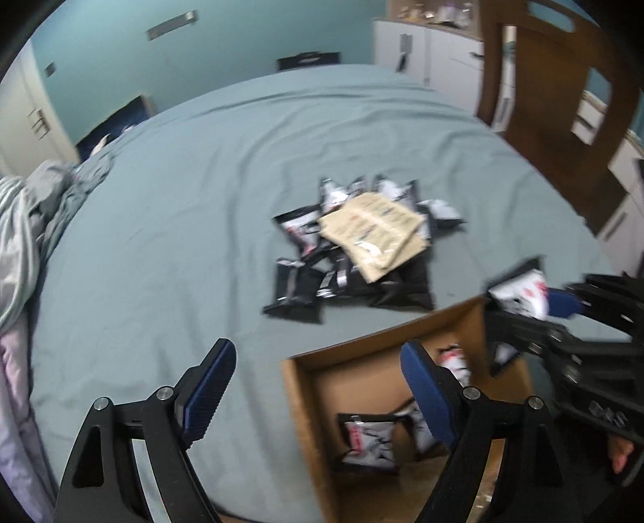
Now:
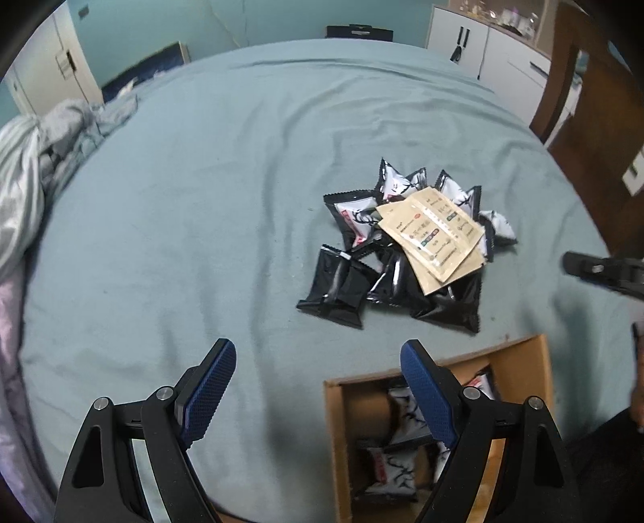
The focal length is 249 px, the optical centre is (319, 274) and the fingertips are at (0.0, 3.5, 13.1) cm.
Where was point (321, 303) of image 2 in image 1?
[280, 305]
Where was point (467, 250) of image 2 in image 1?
[405, 237]
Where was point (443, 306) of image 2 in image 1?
[393, 291]
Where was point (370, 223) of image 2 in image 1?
[316, 233]
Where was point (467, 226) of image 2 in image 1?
[404, 217]
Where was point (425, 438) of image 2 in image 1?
[400, 410]
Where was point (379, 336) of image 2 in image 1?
[339, 327]
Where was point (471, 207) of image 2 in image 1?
[410, 200]
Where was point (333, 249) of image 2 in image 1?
[287, 261]
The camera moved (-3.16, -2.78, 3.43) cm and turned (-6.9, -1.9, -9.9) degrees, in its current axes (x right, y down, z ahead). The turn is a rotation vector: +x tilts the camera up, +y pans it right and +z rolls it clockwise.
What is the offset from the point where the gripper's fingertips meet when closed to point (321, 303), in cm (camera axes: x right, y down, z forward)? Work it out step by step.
Same point in image 1: (280, 305)
Lens distortion: small
With the camera's turn undone = (280, 305) rotated by (6.9, 1.9, 9.9) degrees = (286, 269)
Parallax in x = 286 − 321 = -35 px
Pixels from centre = 286 − 319 = -33 px
Depth = (focal length × move right − pixels from centre × move ahead) ÷ parallax = (249 × (-3.16) − (-33) × 3.43) ÷ (-35) = (-786.84 − (-113.19)) ÷ (-35) = -673.65 ÷ (-35) = 19.2 cm
Right of the camera = (x − centre x) × depth ÷ focal length = (321 − 319) × 19.2 ÷ 249 = 0.2 cm
Down from the camera = (y − centre y) × depth ÷ focal length = (303 − 274) × 19.2 ÷ 249 = 2.2 cm
Offset = (right, down, depth) − fingertips = (0.2, 2.2, 19.2) − (0.0, 3.5, 13.1) = (0.2, -1.3, 6.1) cm
Between the fingers? no
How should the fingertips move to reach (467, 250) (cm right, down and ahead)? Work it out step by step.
Same point in image 1: (405, 237)
Lens distortion: too large to triangulate
Estimated depth ≈ 19.2 cm
Right of the camera ≈ 13.1 cm
Down from the camera ≈ -2.2 cm
Offset = (right, down, depth) − fingertips = (13.1, -2.2, 19.2) − (0.0, 3.5, 13.1) = (13.1, -5.7, 6.1) cm
Between the fingers? no
